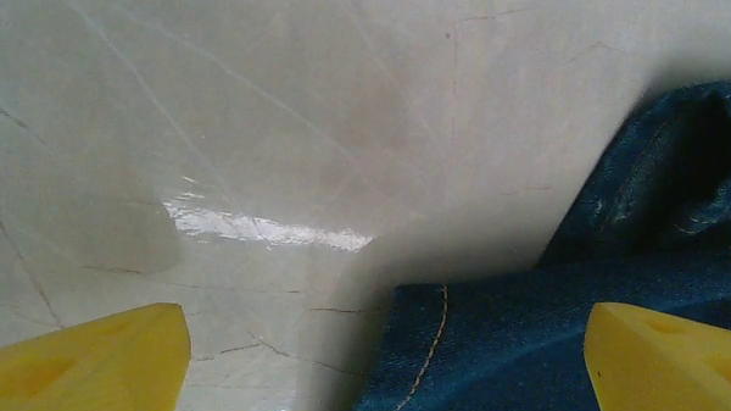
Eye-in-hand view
In its own frame, the gripper should go toward the stitched hem located at (x=427, y=354) by 1 centimetre right and 3 centimetres down.
